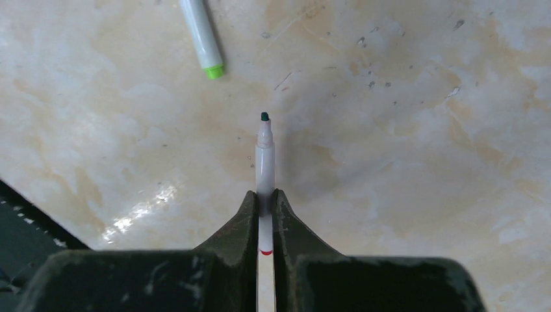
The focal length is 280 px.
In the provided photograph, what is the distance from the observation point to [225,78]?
13.8 centimetres

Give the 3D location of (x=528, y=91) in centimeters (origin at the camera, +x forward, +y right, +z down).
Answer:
(13.2, 12.0, -3.1)

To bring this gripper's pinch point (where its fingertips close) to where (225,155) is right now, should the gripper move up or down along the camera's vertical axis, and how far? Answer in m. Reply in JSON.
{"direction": "up", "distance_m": 0.022}

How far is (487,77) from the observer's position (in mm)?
130

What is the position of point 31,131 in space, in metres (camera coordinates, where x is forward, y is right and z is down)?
(0.159, -0.140, -0.015)

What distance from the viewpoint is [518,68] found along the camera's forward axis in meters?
0.128

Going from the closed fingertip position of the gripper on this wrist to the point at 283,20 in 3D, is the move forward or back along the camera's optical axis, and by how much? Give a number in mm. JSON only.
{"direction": "back", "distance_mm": 24}

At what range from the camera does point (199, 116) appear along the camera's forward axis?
0.148 m

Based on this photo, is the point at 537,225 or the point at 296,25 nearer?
the point at 296,25

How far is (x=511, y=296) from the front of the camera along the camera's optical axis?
0.643 ft

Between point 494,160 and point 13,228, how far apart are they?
304 millimetres

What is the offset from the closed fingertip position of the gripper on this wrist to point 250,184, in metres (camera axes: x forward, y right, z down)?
(0.017, -0.011, -0.005)

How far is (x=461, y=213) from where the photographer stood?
167mm

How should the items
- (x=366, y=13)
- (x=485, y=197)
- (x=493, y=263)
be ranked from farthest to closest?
1. (x=493, y=263)
2. (x=485, y=197)
3. (x=366, y=13)

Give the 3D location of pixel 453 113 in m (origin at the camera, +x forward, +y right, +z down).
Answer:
(0.139, 0.089, -0.022)

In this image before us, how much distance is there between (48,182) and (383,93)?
0.671ft

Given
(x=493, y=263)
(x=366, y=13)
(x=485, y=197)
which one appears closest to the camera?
(x=366, y=13)

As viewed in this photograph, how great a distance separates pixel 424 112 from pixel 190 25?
0.390 feet

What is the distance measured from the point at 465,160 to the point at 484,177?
17mm

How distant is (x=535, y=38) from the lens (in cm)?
12.2

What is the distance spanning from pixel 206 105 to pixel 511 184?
0.569 feet

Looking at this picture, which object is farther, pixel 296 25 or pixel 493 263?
pixel 493 263

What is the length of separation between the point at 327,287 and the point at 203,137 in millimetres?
132

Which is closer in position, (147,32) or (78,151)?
(147,32)

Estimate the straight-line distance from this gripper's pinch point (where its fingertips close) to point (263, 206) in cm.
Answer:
3.2

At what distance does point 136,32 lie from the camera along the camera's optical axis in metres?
0.131

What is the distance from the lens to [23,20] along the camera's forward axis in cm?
13.2
